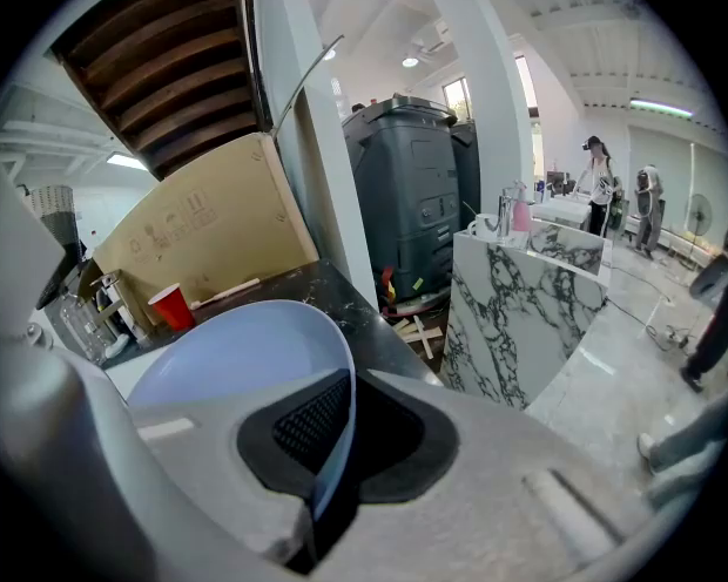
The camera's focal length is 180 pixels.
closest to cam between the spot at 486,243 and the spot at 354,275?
the spot at 486,243

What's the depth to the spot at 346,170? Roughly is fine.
approximately 52 cm

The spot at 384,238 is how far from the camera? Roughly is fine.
approximately 81 cm

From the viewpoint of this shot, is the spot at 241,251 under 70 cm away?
yes

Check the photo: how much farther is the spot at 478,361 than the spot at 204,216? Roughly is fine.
approximately 39 cm

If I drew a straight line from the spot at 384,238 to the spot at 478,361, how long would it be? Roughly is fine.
approximately 68 cm

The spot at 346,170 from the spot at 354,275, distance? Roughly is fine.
approximately 39 cm

